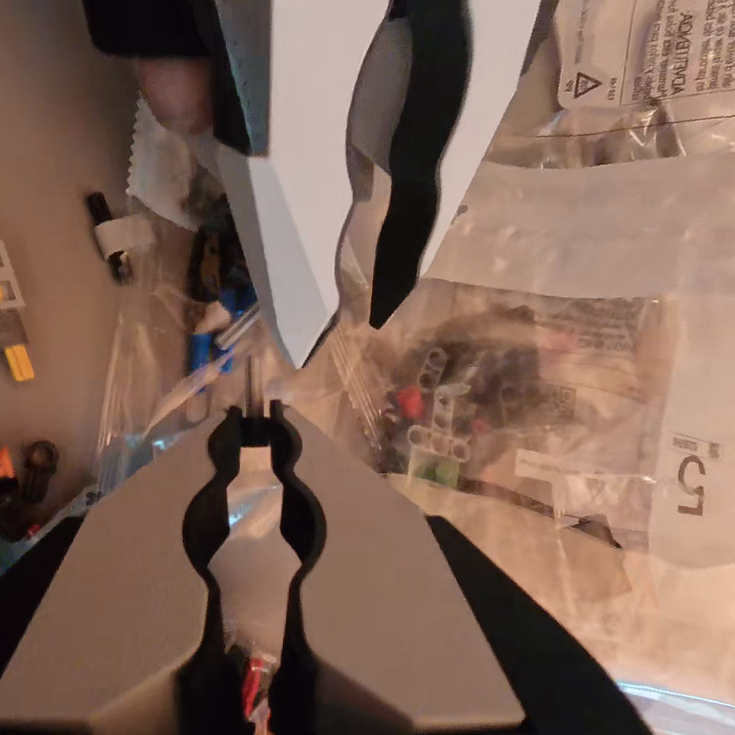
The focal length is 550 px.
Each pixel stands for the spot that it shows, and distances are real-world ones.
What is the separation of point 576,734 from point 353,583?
0.105 ft

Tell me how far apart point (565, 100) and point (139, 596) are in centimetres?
23.1

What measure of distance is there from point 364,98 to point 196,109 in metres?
0.05

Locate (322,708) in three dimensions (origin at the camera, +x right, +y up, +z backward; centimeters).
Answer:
(-0.6, -4.4, -6.5)

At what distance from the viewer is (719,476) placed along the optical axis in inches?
8.49

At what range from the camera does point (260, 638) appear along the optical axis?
150mm

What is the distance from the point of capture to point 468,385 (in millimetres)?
186

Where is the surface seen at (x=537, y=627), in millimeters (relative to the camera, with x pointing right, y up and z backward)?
(23, -36, -76)

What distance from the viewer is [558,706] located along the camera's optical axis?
6.5 cm

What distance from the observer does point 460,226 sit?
195 mm

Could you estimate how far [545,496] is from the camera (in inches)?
7.03

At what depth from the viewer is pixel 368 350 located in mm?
184

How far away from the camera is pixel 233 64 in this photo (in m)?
0.09

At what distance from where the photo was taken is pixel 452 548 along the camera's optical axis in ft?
0.29

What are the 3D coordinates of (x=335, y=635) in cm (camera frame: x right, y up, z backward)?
(-0.4, -3.6, -6.9)
